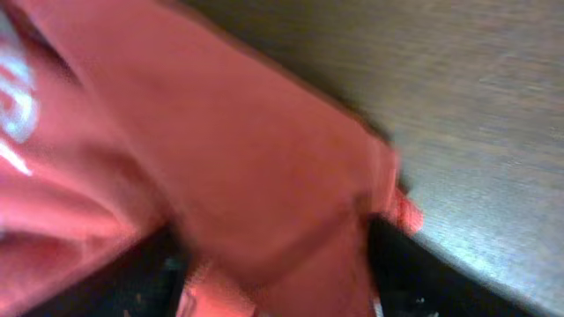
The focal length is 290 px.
Prompt: Sighting down the gripper, is the cloth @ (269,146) within 1 centimetre of that line?
Response: no

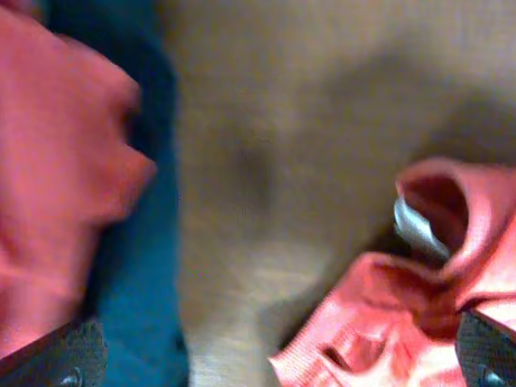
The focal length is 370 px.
Prompt: Sighting down the gripper, is the cloth @ (37,175) within 3.3 centimetres of that line?
Response: no

